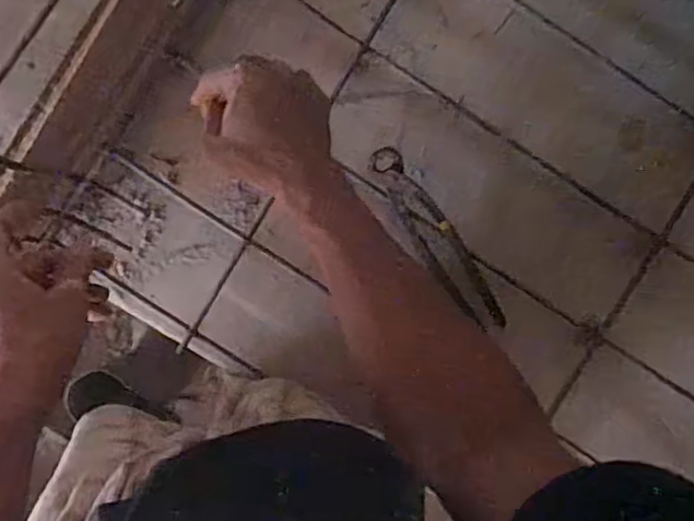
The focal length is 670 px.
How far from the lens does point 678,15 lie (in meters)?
0.650

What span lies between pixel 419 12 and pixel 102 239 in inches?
15.10

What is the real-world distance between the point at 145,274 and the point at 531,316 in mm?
399

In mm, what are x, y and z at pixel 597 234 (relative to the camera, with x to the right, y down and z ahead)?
(251, -26, 658)

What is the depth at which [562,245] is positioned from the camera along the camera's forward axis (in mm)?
681

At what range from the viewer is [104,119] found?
58.8 centimetres

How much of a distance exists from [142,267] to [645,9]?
0.564m

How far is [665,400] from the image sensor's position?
0.766m

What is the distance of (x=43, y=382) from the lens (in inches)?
16.73

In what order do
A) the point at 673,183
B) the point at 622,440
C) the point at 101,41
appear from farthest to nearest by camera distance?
the point at 622,440 → the point at 673,183 → the point at 101,41

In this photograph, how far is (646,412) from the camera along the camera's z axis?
2.563 ft

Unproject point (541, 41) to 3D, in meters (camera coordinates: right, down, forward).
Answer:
(0.197, -0.222, 0.666)

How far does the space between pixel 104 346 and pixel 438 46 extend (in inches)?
37.14

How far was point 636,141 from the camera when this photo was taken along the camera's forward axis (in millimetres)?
655

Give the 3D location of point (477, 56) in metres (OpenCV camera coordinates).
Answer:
(0.131, -0.205, 0.664)

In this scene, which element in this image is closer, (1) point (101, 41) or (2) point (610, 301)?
(1) point (101, 41)

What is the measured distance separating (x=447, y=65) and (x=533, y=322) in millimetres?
280

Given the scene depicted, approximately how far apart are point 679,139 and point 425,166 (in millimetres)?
247

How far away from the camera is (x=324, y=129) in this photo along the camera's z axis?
0.503 meters

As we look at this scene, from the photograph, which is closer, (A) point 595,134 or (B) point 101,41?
(B) point 101,41

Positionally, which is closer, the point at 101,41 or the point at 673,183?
the point at 101,41

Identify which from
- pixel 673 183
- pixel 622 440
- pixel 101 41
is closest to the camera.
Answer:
pixel 101 41

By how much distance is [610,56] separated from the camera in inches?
26.19
